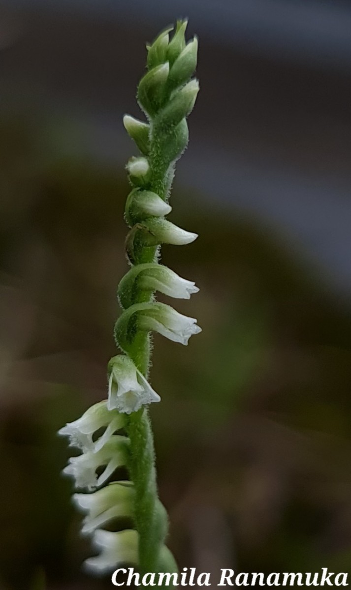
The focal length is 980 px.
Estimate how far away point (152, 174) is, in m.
0.085
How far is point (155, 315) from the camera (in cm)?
8.6
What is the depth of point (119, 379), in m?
0.085
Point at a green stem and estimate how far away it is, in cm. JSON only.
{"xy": [141, 419], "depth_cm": 9.1}
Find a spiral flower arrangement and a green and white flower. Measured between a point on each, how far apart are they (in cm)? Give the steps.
Spiral flower arrangement: pixel (133, 330), depth ~ 8.8 cm
Green and white flower: pixel (91, 426), depth ~ 9.0 cm
Difference across the image ~ 1.0 cm
Depth difference = 9.0 - 8.8 = 0.2 cm
Total distance = sqrt(difference across the image**2 + depth difference**2) = sqrt(1.0**2 + 0.2**2) = 1.0 cm
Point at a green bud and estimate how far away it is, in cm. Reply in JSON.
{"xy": [153, 88], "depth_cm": 8.4}
